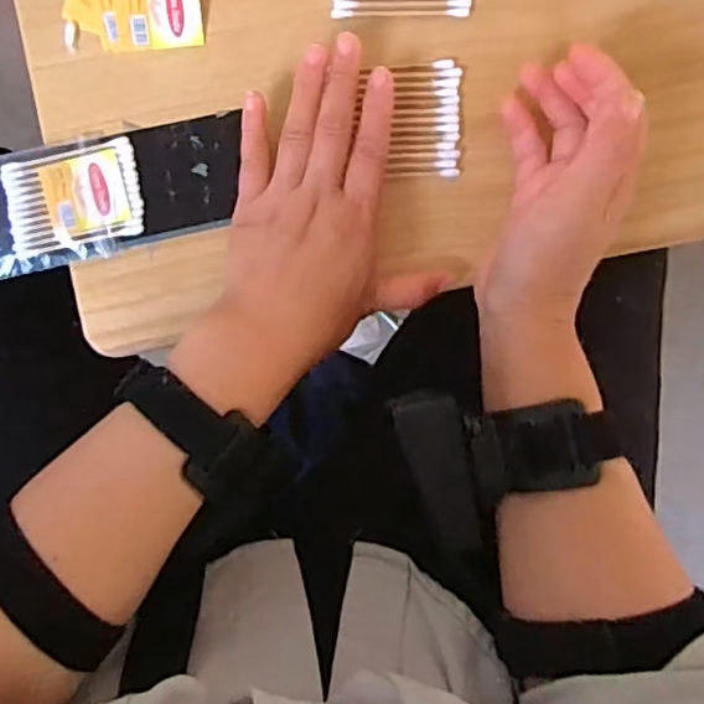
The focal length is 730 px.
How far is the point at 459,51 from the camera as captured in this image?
377 mm

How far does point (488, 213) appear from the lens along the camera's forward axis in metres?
0.397

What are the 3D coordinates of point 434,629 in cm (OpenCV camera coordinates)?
(3.4, 12.2, 36.4)

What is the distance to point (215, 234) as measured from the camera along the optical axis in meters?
0.385

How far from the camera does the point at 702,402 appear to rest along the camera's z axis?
40.20 inches

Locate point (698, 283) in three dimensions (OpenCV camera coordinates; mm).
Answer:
(438, -105, 991)

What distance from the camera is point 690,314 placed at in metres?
1.001

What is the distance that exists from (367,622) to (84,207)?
25.0 cm

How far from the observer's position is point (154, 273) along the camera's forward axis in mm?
386

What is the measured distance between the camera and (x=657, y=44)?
38.3 cm

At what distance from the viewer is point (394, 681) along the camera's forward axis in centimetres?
27.6

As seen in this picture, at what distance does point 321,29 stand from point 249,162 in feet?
0.283

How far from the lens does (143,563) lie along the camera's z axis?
0.998ft

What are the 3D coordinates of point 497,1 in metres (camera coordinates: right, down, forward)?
(0.075, -0.191, 0.375)

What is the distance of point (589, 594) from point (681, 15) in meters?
0.292
